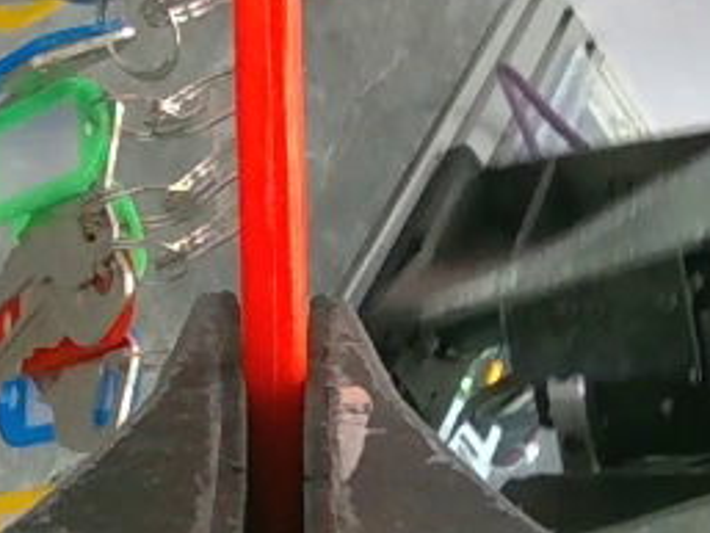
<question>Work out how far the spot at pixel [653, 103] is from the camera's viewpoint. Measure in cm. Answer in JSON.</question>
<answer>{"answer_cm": 87.0}</answer>
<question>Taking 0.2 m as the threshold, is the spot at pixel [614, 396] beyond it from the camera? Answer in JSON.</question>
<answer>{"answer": true}</answer>
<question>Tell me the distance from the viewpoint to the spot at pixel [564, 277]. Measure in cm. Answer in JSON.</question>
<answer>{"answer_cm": 26.5}</answer>
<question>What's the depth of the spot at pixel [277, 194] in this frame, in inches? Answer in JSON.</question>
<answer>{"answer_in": 4.5}</answer>
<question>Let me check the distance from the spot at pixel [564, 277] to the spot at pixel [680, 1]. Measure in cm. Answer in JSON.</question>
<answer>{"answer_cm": 59.8}</answer>
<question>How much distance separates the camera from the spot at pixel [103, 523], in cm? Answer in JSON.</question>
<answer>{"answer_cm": 8.1}</answer>
